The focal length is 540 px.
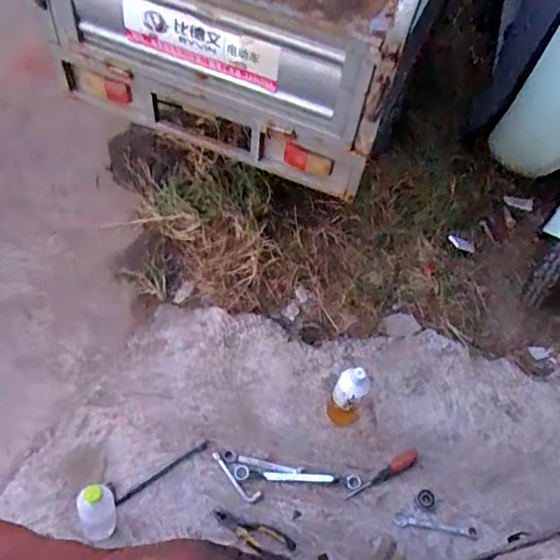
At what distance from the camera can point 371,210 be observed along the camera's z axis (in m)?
1.711

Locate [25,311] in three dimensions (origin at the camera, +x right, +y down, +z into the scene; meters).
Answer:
(-0.707, 0.088, 1.494)

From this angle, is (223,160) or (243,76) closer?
(243,76)

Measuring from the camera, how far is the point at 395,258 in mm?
1682

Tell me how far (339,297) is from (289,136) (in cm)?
49.4

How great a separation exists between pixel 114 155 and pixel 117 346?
692 millimetres

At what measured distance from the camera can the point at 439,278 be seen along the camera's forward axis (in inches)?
65.62

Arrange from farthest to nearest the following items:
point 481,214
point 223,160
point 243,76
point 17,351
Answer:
point 481,214, point 223,160, point 17,351, point 243,76

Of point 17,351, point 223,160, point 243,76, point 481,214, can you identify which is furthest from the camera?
point 481,214

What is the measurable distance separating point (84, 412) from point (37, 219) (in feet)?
1.872

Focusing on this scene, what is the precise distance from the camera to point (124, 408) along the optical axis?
1.375 m

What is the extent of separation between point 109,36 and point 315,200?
0.715 metres

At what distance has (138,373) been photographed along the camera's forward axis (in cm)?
141.4

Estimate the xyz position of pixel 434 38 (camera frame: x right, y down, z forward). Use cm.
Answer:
(64.2, -100.3, 223.3)

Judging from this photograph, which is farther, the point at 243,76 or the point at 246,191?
the point at 246,191

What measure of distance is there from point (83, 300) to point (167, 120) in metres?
0.602

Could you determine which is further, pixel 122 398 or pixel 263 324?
pixel 263 324

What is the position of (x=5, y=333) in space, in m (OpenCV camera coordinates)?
(-0.749, 0.145, 1.469)

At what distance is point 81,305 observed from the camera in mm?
1498

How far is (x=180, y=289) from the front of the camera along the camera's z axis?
5.199ft

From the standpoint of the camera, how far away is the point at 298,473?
1.324m

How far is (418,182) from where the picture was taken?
1799 millimetres

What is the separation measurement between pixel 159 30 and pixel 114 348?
0.819m
